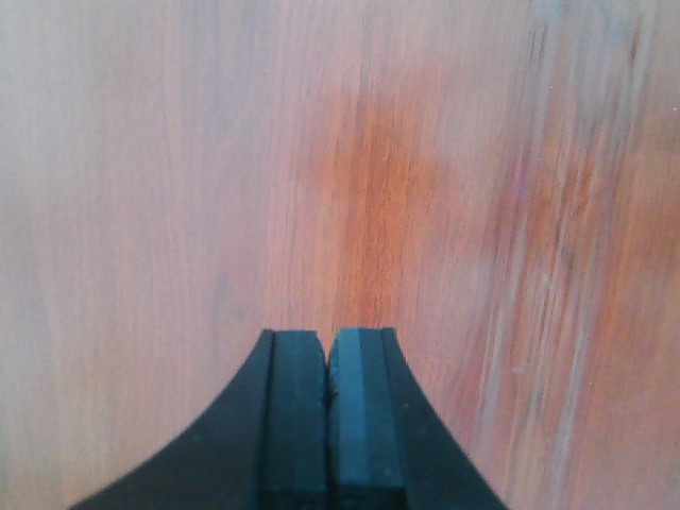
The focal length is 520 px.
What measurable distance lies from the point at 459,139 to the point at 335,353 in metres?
0.17

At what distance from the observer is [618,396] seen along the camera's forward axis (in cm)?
26.3

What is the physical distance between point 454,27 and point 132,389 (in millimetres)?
255

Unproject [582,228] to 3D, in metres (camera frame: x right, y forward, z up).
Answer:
(0.118, 0.245, 0.001)

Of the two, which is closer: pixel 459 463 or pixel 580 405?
pixel 459 463

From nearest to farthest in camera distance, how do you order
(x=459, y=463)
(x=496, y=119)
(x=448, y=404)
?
1. (x=459, y=463)
2. (x=496, y=119)
3. (x=448, y=404)

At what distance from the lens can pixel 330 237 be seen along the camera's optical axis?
26.3cm

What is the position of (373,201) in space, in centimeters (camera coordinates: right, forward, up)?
(2.2, 25.4, 1.5)

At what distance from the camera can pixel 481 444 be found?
0.28m

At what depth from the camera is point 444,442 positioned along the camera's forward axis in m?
0.08

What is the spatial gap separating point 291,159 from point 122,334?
139mm

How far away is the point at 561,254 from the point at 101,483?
0.30 meters

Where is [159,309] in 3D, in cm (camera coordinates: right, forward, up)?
(-9.1, 28.6, -4.3)

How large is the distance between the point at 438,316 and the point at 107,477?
0.736 feet

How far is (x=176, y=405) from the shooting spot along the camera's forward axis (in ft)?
0.99

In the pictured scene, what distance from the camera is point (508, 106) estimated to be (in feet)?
0.76

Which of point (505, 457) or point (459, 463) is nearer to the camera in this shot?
point (459, 463)

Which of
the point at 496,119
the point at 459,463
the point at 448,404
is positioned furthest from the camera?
the point at 448,404

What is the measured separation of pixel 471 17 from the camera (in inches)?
8.83

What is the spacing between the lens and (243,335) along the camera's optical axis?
0.927ft

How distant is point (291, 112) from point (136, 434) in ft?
0.69

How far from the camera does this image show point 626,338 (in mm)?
256

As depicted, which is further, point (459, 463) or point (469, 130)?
point (469, 130)
